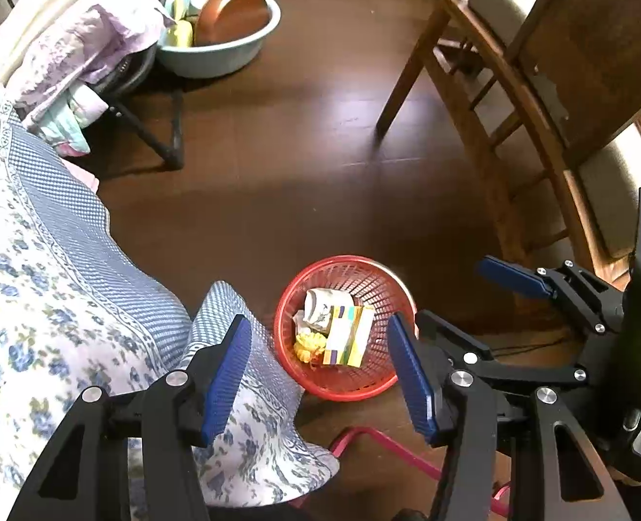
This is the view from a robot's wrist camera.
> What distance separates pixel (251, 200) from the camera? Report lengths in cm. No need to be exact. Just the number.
63
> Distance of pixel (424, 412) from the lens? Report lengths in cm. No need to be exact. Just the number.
7
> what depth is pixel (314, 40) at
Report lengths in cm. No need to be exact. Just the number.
77
